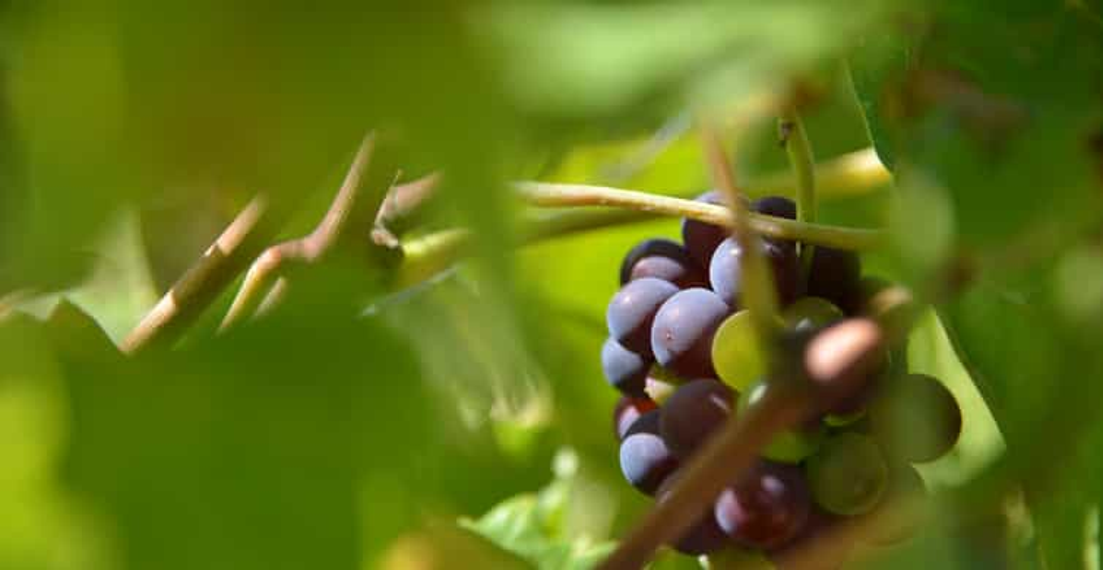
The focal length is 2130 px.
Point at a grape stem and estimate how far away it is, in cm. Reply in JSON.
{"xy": [695, 214], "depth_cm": 36.9}
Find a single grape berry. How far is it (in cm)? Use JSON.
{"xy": [733, 271], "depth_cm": 36.3}
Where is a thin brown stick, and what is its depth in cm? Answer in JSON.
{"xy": [312, 240], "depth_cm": 35.6}
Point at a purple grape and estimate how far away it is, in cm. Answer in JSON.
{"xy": [765, 506], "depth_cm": 34.5}
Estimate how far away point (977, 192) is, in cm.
26.0
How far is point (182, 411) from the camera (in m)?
0.24
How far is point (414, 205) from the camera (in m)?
0.41
